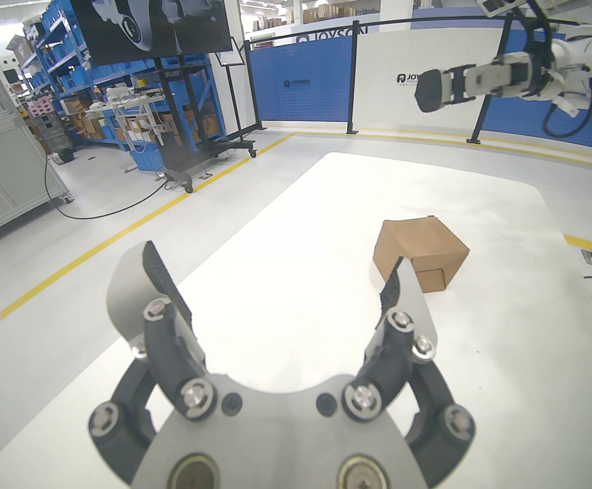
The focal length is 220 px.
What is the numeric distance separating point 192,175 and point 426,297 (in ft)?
8.361

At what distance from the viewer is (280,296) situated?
0.336 meters

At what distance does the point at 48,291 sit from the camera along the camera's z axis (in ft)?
3.953

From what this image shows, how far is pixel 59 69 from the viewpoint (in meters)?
3.114

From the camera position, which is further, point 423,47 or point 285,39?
point 285,39

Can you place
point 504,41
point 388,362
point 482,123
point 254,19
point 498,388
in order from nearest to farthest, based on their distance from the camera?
point 388,362 → point 498,388 → point 504,41 → point 482,123 → point 254,19

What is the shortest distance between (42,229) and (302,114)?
3.337 metres

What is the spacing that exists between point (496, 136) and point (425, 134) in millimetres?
765

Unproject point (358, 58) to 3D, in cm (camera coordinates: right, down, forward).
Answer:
(87.6, -221.3, 245.9)

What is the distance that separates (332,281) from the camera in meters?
0.351

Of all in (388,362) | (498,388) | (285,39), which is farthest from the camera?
(285,39)

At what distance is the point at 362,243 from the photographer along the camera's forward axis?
415 millimetres

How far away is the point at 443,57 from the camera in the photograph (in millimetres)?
2076

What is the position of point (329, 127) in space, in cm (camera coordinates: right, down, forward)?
(70.0, -182.7, 328.0)

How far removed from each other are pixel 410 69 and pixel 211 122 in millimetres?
2415

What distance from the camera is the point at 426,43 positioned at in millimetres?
2075

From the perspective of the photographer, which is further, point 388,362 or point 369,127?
point 369,127

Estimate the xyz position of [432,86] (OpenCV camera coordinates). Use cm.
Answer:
(22.3, -24.2, 31.1)

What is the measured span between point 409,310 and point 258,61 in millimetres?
3991

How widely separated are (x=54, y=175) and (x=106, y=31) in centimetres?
151.5

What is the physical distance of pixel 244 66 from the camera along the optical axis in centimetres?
306.7

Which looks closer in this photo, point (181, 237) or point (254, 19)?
point (181, 237)

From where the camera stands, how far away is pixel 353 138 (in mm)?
2868
